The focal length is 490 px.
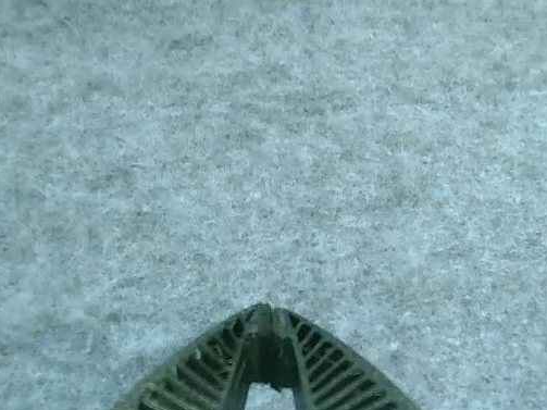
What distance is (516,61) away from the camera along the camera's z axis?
197mm

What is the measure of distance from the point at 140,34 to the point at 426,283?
0.145m

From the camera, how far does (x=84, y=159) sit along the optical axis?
17.9 cm

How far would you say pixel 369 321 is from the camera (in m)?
0.156

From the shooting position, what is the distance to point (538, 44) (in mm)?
201

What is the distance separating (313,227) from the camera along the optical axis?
168 millimetres

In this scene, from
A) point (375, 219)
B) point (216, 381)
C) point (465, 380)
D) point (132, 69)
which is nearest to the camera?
point (216, 381)

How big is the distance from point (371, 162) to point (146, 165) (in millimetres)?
81

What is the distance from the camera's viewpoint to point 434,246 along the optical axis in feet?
0.541

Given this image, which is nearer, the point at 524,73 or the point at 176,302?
the point at 176,302

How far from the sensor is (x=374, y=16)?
0.675 feet

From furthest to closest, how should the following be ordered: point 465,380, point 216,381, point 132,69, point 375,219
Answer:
point 132,69, point 375,219, point 465,380, point 216,381

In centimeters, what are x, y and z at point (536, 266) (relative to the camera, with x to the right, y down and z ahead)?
(8.9, 2.1, 16.1)

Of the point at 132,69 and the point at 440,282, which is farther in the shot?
the point at 132,69

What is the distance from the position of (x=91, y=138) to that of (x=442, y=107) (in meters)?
0.131

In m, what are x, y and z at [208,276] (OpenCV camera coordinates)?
(-0.021, 0.024, 0.161)

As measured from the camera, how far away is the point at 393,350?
0.499ft

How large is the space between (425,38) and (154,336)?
155 millimetres

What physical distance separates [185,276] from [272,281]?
0.028 meters

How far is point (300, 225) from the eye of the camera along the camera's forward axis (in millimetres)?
168

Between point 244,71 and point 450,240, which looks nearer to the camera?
point 450,240

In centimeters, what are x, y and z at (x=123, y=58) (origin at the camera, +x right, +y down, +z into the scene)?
(-5.7, -5.6, 19.6)

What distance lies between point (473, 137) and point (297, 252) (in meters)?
0.081
